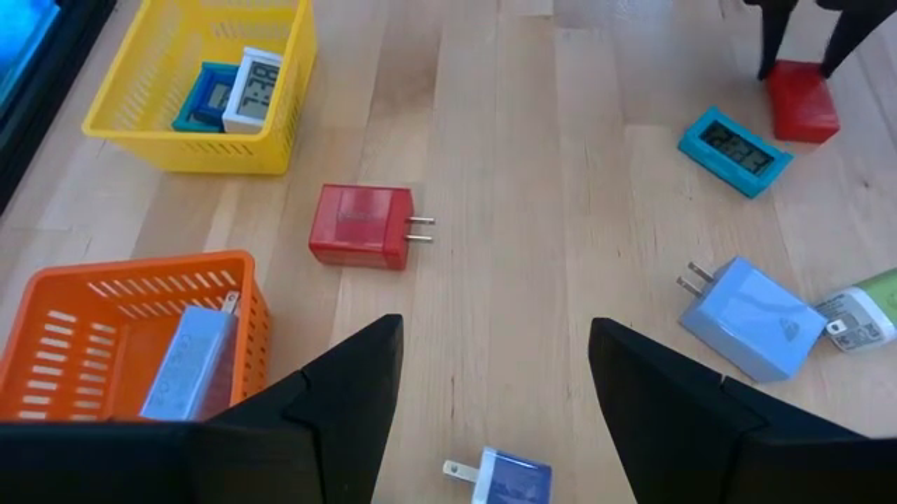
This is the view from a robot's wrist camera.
Query: Along the direction of approach, how far does the red plug lie ahead of the tips? Reply in plain English.
Result: Projected onto the approach axis, the distance from the fingertips to the red plug comes to 0.163 metres.
Query: Based on this wrist cam shot, is the red plug left of where the TCP is now?
Result: yes
